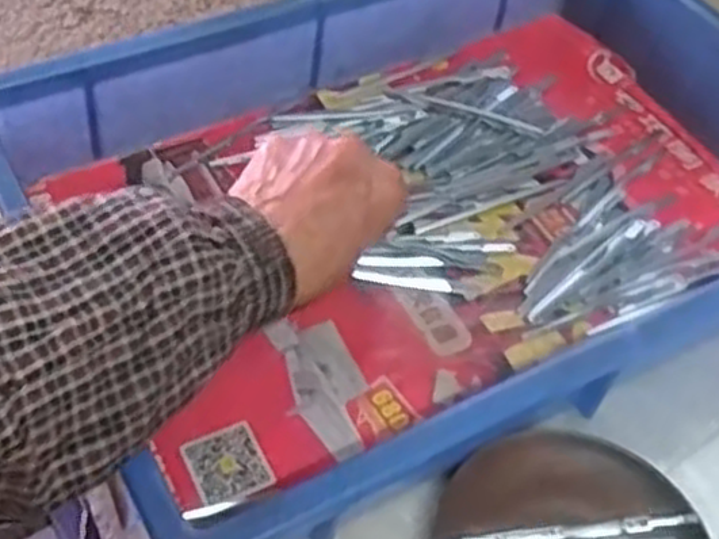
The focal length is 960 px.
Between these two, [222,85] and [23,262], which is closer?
[23,262]

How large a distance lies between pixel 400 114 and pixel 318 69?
58 millimetres

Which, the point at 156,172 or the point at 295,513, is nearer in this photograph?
the point at 295,513

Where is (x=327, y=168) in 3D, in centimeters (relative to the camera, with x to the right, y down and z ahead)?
(-1.5, -4.5, 42.8)

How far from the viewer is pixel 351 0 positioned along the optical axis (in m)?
0.570

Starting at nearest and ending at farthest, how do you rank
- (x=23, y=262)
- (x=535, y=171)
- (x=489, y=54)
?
(x=23, y=262) < (x=535, y=171) < (x=489, y=54)

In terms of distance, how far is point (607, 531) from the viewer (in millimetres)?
436

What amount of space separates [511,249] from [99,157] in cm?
24.1

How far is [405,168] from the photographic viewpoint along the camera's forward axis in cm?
56.9

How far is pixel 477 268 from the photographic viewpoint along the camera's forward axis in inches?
21.14

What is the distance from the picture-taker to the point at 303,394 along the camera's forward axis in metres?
0.474

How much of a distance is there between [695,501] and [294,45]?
323 millimetres

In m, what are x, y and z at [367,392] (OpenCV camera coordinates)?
(0.003, 0.060, 0.480)

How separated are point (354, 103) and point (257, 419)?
0.754 feet

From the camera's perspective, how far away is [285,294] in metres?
0.401

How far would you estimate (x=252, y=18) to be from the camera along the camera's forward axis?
0.539 meters

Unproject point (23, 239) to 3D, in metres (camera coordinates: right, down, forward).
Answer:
(-0.124, -0.011, 0.343)

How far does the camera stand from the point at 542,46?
657 millimetres

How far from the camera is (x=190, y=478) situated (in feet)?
1.440

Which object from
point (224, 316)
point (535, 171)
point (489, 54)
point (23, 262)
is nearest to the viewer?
point (23, 262)

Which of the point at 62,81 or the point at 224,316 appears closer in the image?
the point at 224,316

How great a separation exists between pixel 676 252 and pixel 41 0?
3.806 feet

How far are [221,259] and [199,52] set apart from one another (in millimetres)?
206
